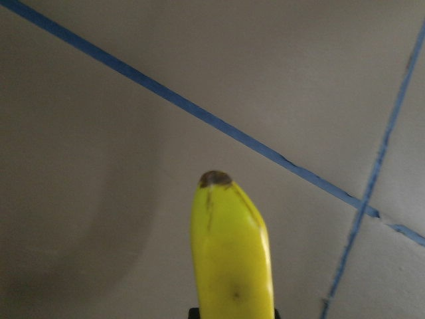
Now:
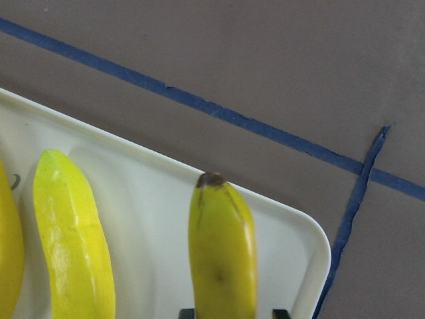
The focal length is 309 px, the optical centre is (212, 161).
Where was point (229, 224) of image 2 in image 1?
moved
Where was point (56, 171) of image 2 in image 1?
out of view
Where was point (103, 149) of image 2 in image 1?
out of view
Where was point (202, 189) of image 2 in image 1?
moved
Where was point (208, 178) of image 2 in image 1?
moved
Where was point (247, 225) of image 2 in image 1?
moved
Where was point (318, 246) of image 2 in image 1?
out of view
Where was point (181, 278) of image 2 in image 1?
out of view
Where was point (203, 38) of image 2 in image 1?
out of view
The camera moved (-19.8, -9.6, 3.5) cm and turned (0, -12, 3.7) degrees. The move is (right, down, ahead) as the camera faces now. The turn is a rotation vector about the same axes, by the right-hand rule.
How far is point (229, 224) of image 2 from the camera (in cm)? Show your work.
Same point in image 1: it moved, so can't triangulate
Estimated depth: about 15.6 cm
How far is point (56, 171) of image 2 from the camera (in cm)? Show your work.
Same point in image 1: out of view, so can't triangulate
Estimated depth: about 20.8 cm
